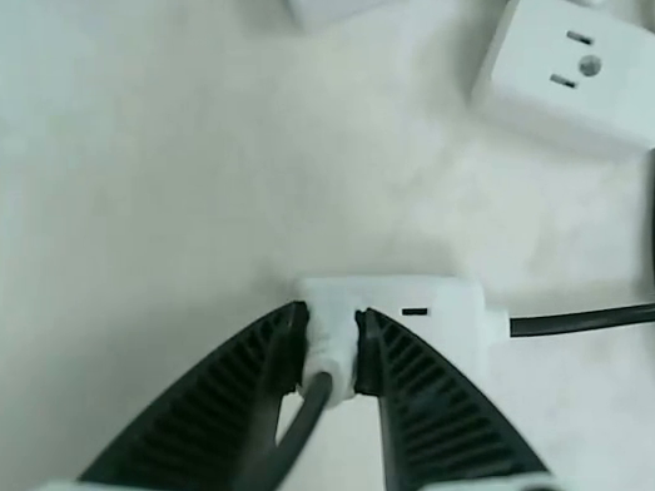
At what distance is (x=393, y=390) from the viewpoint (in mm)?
103

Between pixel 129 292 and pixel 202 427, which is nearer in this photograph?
pixel 202 427

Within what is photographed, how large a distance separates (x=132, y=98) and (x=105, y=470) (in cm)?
11.3

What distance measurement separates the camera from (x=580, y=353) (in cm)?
15.6

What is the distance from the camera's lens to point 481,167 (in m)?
0.160

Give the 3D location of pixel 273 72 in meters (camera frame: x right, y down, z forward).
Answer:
(-0.015, -0.050, 0.164)

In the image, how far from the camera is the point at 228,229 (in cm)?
16.2

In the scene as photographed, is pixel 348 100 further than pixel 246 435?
Yes

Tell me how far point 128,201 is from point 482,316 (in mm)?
103

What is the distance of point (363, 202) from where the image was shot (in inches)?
6.34

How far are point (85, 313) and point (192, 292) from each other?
0.098ft

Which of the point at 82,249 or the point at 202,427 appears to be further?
the point at 82,249

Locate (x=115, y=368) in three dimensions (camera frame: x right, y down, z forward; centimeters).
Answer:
(-5.9, 3.4, 16.1)

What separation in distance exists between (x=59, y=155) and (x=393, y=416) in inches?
4.87

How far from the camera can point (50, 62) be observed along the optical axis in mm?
167

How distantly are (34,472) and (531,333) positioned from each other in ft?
0.469

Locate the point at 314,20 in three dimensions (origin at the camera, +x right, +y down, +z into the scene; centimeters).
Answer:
(-0.3, -6.2, 15.8)

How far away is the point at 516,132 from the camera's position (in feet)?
0.525

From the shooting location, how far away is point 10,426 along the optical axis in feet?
0.530

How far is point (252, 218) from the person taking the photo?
162 mm

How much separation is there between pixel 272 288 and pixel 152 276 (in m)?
0.034
